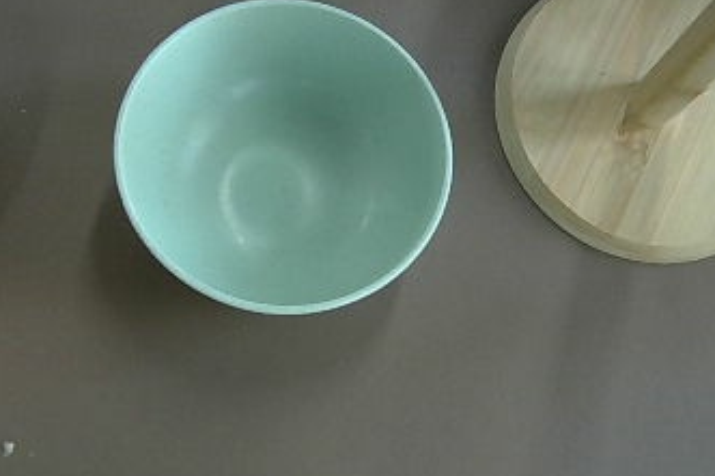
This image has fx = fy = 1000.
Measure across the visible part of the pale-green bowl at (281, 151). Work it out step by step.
True size: about 13.3 cm
Edges: (115, 156), (451, 156)
Size in pixels = 451 - 115 = 336 px
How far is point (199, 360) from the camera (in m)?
0.425
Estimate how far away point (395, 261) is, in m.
0.393
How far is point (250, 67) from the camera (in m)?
0.430
